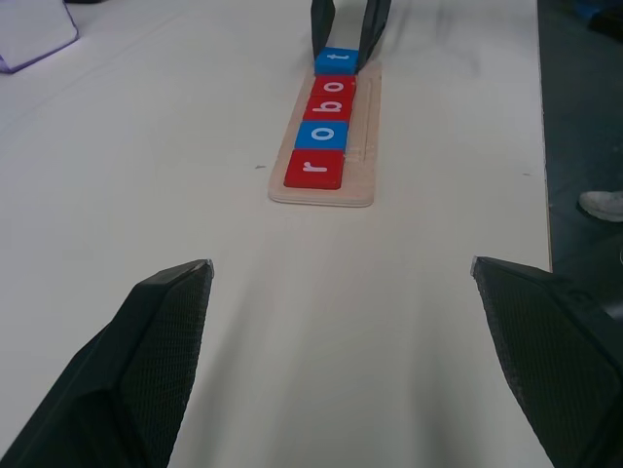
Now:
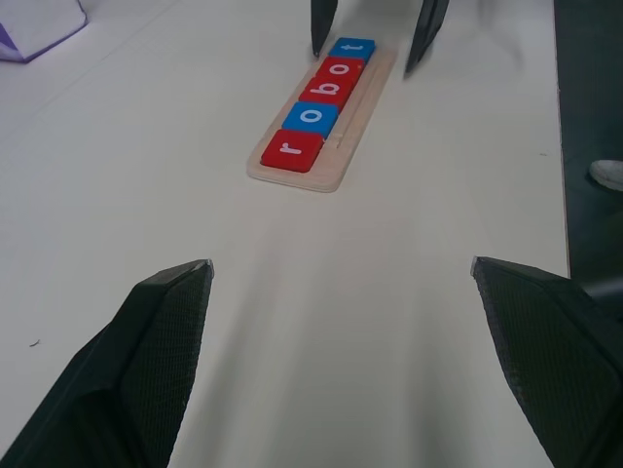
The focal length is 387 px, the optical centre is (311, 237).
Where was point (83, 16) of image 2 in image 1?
[74, 31]
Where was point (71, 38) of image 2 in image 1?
[61, 51]
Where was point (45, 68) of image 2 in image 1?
[31, 79]
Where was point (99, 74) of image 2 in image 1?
[85, 86]
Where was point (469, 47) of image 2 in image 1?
[455, 69]
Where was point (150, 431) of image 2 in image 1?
on the gripper
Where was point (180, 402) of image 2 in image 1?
on the gripper
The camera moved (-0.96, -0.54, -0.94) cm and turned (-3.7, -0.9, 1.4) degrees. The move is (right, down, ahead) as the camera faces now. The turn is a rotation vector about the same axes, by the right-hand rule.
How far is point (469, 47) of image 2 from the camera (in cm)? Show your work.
In image 1: (455, 69)
Lens distortion: small
Corrected for the turn = (455, 69) rotated by (3.7, 0.9, -1.4) degrees = (462, 34)
Shift in y = 34 - 47 = -13 px
Pixels from centre = 34 - 237 = -203 px
Depth = (focal length · move down - pixels from centre · move ahead) / shift = (387 · (-0.54) - (-203) · (-0.94)) / (-13) = (-208.98 - 190.82) / (-13) = -399.8 / (-13) = 30.8 cm
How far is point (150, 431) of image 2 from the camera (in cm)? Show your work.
In image 1: it moves with the camera, so can't triangulate
Estimated depth ≈ 6.6 cm
